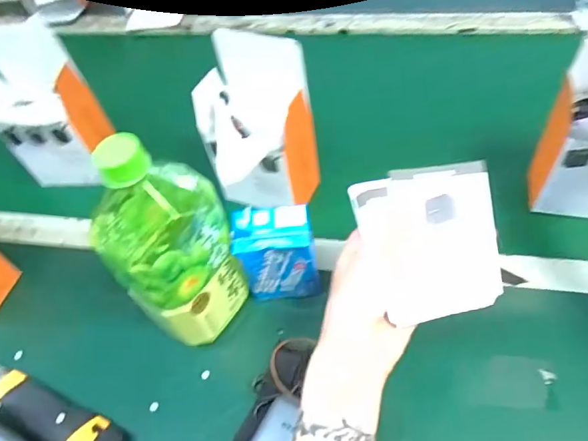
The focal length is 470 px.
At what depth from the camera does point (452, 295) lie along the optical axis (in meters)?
0.333

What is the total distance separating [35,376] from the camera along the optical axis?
444 millimetres

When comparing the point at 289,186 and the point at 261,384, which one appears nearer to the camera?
the point at 261,384

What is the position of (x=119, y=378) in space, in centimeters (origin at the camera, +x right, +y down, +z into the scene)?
(-16.4, 14.8, 44.3)

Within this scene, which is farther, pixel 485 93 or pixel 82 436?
pixel 485 93

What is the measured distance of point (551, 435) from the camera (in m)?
0.369

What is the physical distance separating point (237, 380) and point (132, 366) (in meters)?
0.101

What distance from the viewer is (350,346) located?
0.317 meters

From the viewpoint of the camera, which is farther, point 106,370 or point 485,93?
point 485,93

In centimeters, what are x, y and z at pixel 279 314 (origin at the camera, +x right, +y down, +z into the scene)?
(-1.4, 9.2, 46.2)

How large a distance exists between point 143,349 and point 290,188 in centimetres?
21.4

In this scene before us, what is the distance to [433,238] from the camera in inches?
13.56

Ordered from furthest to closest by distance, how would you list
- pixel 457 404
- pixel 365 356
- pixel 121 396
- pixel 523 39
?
pixel 523 39 → pixel 121 396 → pixel 457 404 → pixel 365 356

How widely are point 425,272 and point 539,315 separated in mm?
159

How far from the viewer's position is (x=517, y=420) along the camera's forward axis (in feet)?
1.239

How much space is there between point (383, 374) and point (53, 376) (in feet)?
1.042

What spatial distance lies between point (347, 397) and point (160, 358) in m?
0.221

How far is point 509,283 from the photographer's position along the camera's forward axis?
449mm

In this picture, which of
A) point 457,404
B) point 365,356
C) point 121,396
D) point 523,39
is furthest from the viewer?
point 523,39

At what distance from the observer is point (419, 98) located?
625 millimetres

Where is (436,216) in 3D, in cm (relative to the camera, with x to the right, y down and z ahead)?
(10.7, -0.3, 34.8)

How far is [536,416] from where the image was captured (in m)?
0.378

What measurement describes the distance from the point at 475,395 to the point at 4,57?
23.06 inches
